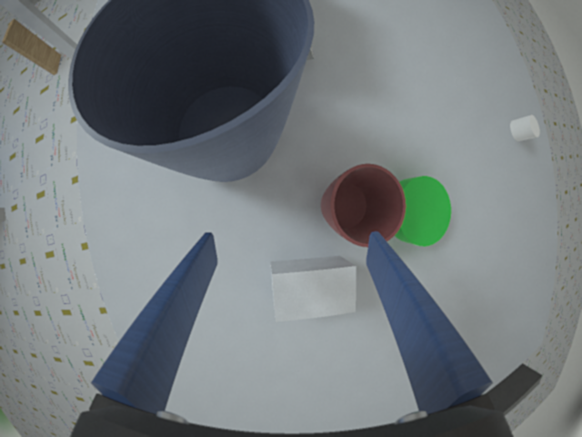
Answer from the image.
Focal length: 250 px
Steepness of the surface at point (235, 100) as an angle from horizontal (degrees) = 0
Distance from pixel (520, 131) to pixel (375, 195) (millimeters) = 271
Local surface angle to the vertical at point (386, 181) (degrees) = 4
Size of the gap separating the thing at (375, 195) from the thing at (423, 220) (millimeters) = 17
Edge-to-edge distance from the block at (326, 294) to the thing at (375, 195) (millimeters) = 18
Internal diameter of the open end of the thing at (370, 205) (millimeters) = 51
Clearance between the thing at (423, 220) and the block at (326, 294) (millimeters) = 54
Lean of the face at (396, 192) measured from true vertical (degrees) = 4
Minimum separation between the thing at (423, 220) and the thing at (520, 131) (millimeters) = 196
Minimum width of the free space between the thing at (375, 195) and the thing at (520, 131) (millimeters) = 265
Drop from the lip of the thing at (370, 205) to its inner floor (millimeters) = 52
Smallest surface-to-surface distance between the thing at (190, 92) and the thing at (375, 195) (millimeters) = 45
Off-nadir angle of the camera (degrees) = 7
